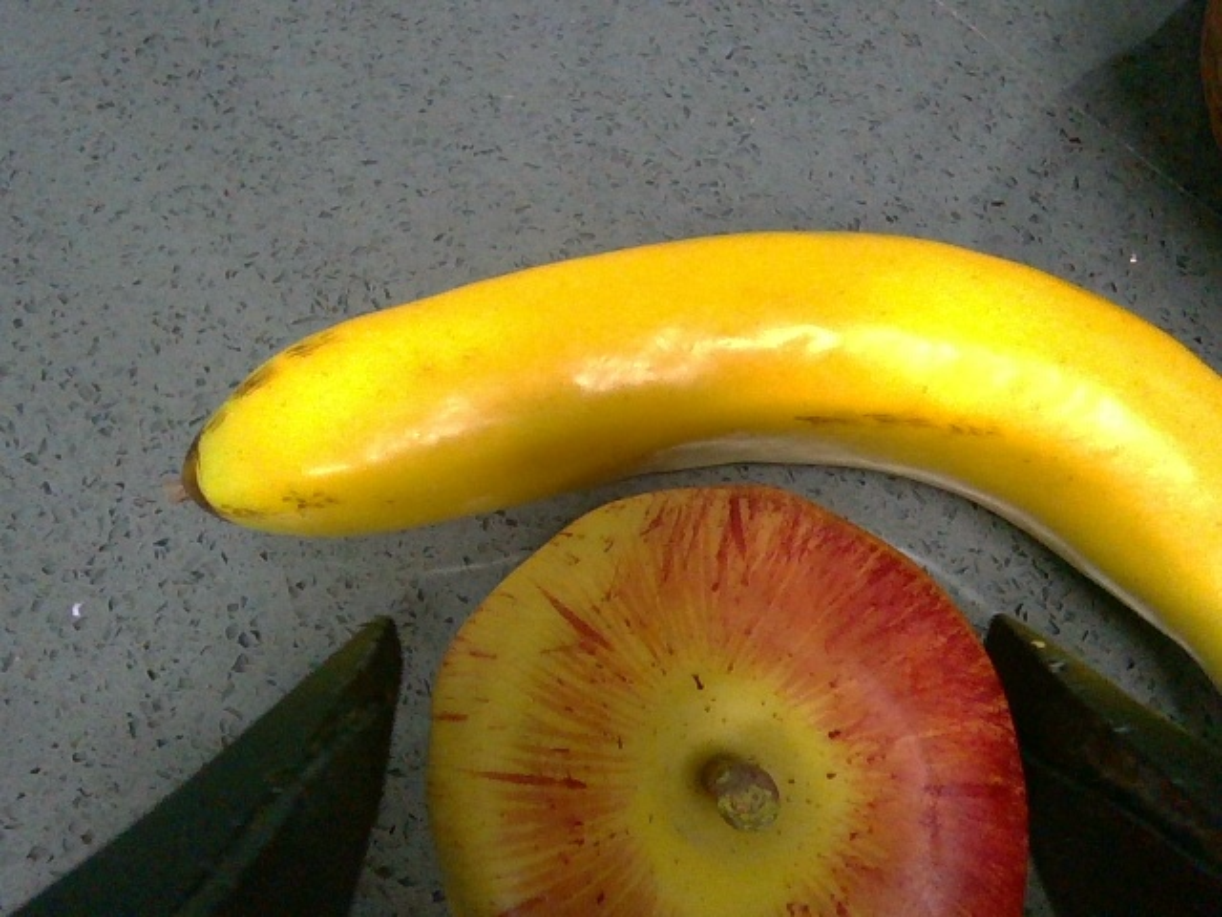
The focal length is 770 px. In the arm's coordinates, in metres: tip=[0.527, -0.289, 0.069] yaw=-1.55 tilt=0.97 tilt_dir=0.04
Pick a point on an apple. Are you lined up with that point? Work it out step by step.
Apple: pixel (718, 705)
Going straight down, the gripper lands at: (677, 630)
Gap right in the image ≈ 0.003 m
Gap up in the image ≈ -0.013 m
Image right, in the arm's axes = (cos(yaw), sin(yaw)) = (cos(-1.55), sin(-1.55)) = (0.021, -1.000)
Image up, in the arm's axes = (-sin(yaw), cos(yaw)) = (1.000, 0.021)
Move = gap right · image right + gap up · image up = 0.003 · (0.021, -1.000) + (-0.013) · (1.000, 0.021) = (-0.013, -0.003) m
Goal = tip + move = (0.527, -0.289) + (-0.013, -0.003) = (0.514, -0.292) m
Distance to move = √((-0.013)² + (-0.003)²) = 0.013 m
Lined up (within 0.02 m)? 0.013 < 0.02, so yes
